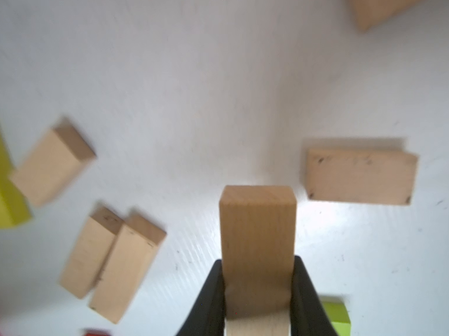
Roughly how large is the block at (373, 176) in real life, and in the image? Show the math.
True span ≈ 6.1 cm
Endpoints: (306, 173), (414, 178)
Apparent span = √((414 − 306)² + (178 − 173)²) = 108 px
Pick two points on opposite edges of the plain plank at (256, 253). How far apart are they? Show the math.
True span ≈ 2.7 cm
Endpoints: (222, 253), (293, 253)
Apparent span = 293 − 222 = 71 px
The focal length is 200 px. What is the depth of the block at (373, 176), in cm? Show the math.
Distance from the camera = focal length × true span / apparent span = 200 × 6.1 / 108 = 11.3 cm
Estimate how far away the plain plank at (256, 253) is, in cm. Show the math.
Distance from the camera = focal length × true span / apparent span = 200 × 2.7 / 71 = 7.6 cm
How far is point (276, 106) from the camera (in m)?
0.13
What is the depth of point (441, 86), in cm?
11.5
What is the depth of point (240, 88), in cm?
12.7
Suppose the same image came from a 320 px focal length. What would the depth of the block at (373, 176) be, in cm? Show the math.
Distance from the camera = focal length × true span / apparent span = 320 × 6.1 / 108 = 18.1 cm
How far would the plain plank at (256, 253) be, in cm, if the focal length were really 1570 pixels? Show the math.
Distance from the camera = focal length × true span / apparent span = 1570 × 2.7 / 71 = 59.7 cm
